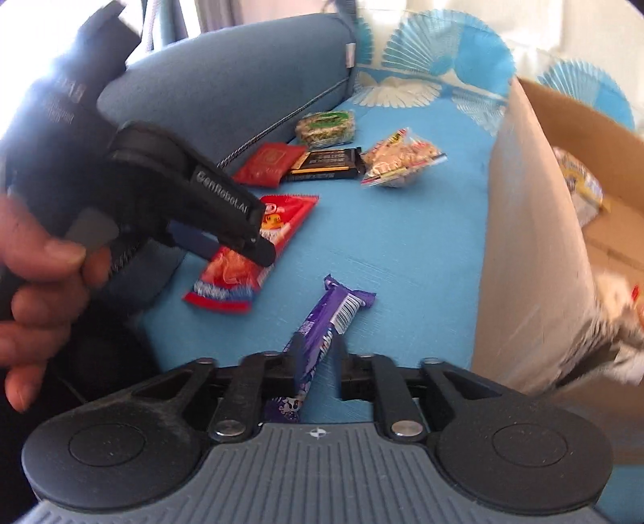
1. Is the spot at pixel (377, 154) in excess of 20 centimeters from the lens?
Yes
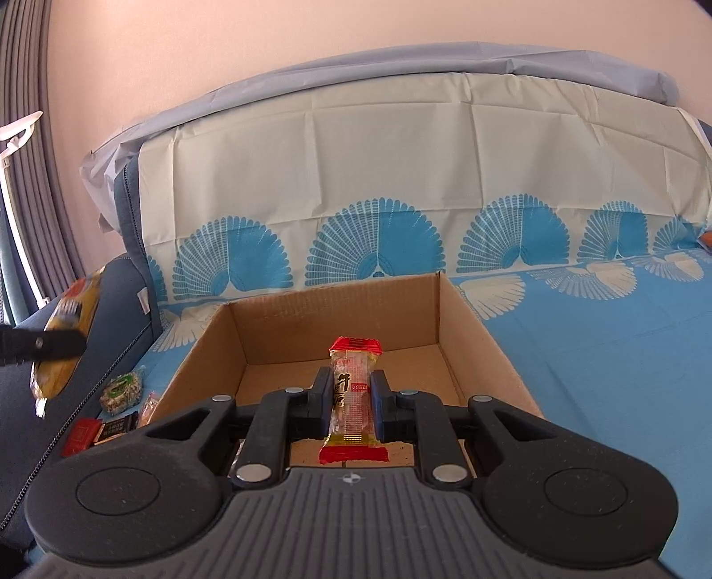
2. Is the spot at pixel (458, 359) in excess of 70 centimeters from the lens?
No
